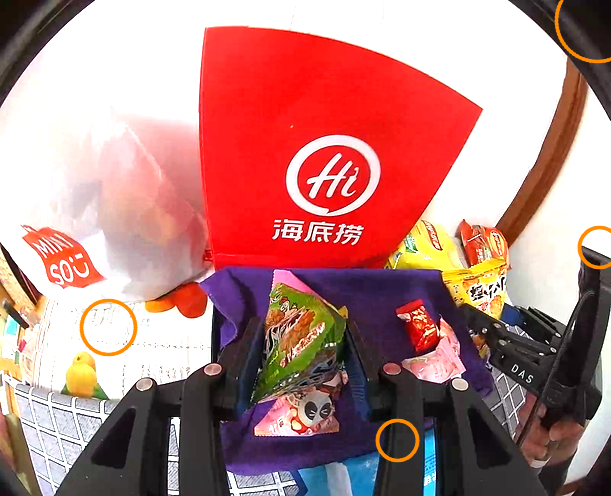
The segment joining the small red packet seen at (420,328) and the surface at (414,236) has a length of 15.2 centimetres.
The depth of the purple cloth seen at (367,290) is 30.2 centimetres.
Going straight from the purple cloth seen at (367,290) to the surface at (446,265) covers 16.9 centimetres.
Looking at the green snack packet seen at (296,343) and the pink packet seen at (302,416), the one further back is the pink packet.
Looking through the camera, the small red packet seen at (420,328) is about 26.5 centimetres away.
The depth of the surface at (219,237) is 22.9 centimetres.
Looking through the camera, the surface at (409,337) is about 27.3 centimetres away.
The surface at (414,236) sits 34.3 centimetres from the camera.
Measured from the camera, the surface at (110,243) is 14.4 centimetres away.
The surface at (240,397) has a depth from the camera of 6.7 centimetres.
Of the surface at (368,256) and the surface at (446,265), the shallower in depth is the surface at (368,256).
